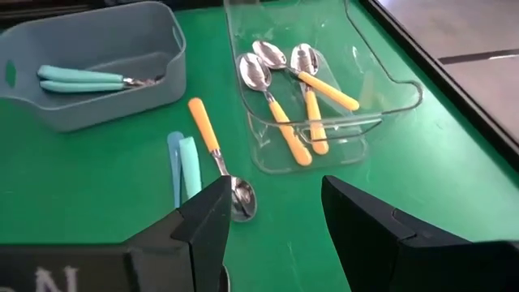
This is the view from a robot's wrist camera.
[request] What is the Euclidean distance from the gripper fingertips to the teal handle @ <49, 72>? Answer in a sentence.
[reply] Measured from the fingertips, the teal handle @ <49, 72> is 392 mm away.
